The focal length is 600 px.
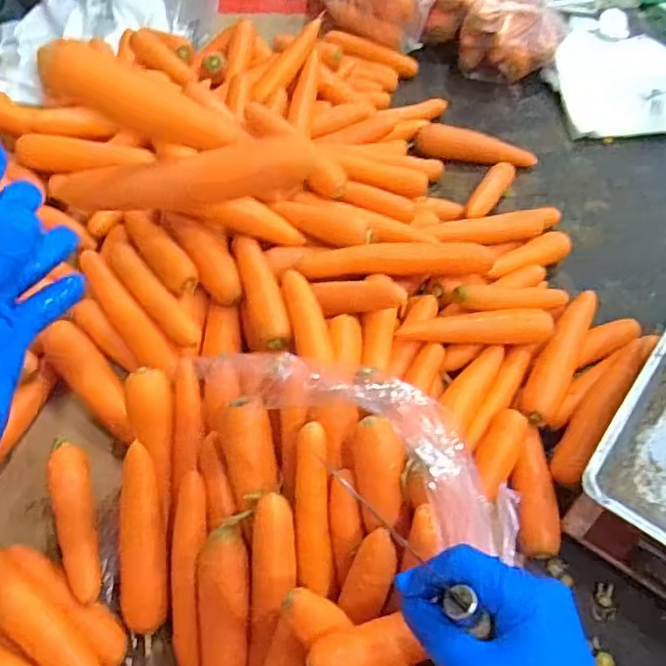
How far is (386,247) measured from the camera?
62.7 cm

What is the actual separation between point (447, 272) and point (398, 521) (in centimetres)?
29.1

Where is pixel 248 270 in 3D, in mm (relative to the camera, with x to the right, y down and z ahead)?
(-86, -64, 614)

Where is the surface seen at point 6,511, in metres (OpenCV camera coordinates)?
(-0.297, 0.163, 0.547)

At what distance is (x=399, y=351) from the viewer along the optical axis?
0.59 m

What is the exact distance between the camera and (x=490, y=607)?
0.30m

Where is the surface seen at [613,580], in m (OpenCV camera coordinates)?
(0.238, 0.210, 0.510)

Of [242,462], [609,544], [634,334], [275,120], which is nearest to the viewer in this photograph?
[242,462]

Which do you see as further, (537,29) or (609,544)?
(537,29)

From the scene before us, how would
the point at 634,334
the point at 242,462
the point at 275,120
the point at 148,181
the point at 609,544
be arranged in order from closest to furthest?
1. the point at 148,181
2. the point at 242,462
3. the point at 609,544
4. the point at 634,334
5. the point at 275,120

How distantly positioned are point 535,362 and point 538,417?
62 mm

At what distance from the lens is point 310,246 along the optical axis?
0.64 meters

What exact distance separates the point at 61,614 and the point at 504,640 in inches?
13.62

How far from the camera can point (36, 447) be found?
0.58 metres

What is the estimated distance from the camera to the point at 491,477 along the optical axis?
1.763ft

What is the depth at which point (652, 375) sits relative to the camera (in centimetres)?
51.9

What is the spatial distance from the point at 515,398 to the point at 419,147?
0.40 meters

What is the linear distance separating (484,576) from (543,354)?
336 millimetres

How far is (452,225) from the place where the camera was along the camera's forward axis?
27.88 inches

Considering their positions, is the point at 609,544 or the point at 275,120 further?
the point at 275,120

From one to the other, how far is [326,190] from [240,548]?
38.5 centimetres

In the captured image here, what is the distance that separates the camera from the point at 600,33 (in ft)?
3.11

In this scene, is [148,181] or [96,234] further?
[96,234]
